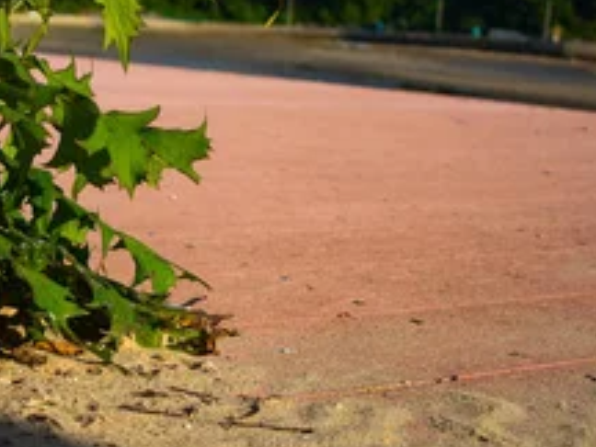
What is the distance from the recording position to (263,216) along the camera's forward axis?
5.52 meters

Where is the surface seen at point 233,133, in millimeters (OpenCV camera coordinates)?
(-489, -669, 9237)

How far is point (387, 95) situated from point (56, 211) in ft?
46.6

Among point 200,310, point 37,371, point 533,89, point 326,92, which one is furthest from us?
point 533,89

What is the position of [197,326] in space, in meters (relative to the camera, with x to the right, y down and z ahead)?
(-0.28, 0.29, 3.41)

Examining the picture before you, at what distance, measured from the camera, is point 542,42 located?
75017 mm

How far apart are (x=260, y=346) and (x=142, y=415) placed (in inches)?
28.5

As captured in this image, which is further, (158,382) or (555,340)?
(555,340)

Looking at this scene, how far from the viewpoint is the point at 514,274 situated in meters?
4.81

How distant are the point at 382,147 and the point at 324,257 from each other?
436 cm

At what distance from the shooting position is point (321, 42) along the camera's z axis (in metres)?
67.9

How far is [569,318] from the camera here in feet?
13.7

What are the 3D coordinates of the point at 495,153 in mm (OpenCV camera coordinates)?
(1404, -507, 9276)

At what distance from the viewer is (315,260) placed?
4732mm

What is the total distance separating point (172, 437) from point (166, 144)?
2.19 feet

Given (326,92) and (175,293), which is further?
(326,92)

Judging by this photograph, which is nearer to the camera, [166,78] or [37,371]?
[37,371]

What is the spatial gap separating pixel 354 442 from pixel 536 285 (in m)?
2.05

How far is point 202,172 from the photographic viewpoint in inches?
271

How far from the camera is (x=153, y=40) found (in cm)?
5178

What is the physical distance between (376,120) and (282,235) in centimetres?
668

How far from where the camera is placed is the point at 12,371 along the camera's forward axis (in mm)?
2956

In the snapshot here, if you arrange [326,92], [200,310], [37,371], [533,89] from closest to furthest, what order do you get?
[37,371]
[200,310]
[326,92]
[533,89]
